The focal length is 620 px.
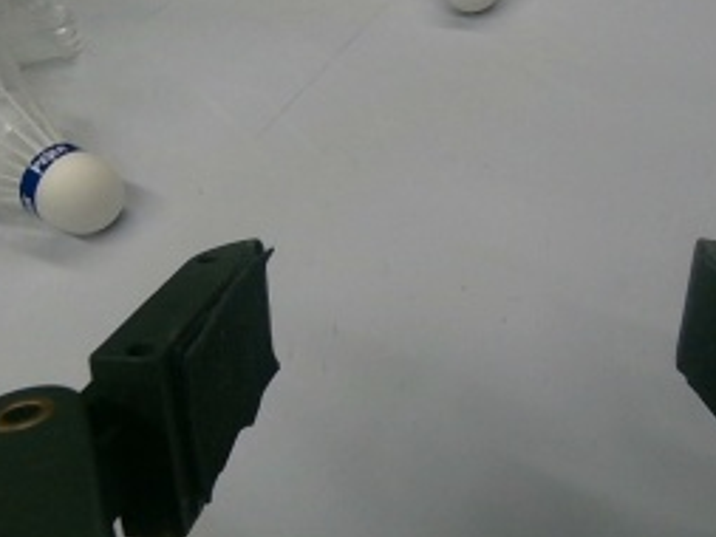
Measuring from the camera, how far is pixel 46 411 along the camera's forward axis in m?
0.066

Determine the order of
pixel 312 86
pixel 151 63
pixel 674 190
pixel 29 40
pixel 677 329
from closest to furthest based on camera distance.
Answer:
pixel 677 329, pixel 674 190, pixel 312 86, pixel 151 63, pixel 29 40

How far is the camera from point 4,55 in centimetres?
21.8

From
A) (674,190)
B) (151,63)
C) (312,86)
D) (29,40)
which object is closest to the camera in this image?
(674,190)

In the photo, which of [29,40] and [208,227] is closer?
[208,227]

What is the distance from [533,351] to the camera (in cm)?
14.4

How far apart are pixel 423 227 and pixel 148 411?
0.122m

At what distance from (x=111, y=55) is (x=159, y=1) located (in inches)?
2.05

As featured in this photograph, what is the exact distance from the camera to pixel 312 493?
0.441ft

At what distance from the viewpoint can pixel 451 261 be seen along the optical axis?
16.8 cm

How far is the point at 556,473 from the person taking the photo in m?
0.125

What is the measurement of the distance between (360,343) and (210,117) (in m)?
0.127

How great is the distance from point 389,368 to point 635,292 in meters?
0.065

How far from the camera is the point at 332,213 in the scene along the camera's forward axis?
0.625ft

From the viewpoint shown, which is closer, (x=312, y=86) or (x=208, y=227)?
(x=208, y=227)

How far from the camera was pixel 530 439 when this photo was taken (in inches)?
5.14

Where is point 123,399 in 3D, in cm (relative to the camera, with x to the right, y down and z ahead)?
(-2.4, 1.4, 6.8)

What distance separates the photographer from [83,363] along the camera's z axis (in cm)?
17.2

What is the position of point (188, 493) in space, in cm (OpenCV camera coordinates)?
(-1.9, 2.5, 7.1)

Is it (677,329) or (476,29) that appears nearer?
(677,329)

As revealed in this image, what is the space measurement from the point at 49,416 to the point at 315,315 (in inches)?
4.06

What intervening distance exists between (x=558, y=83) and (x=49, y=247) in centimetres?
18.0

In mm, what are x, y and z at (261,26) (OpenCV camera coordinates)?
(-43, -110, 284)
